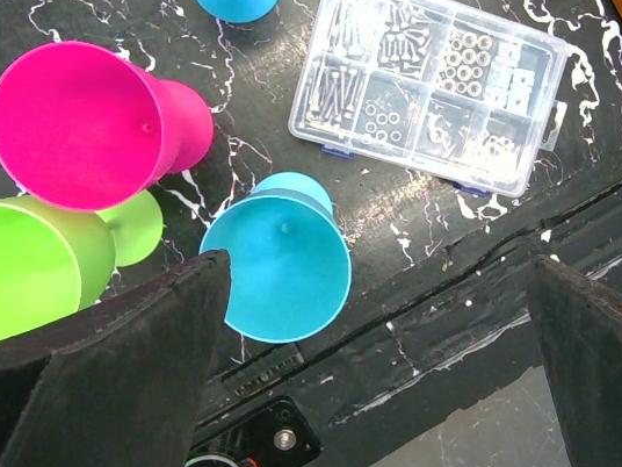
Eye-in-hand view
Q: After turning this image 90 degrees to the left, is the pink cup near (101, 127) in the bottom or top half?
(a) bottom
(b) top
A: (a)
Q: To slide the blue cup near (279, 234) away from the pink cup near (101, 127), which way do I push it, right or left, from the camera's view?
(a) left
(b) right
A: (b)
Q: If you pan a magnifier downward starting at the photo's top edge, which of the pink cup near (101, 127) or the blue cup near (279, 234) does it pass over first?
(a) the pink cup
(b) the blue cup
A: (a)
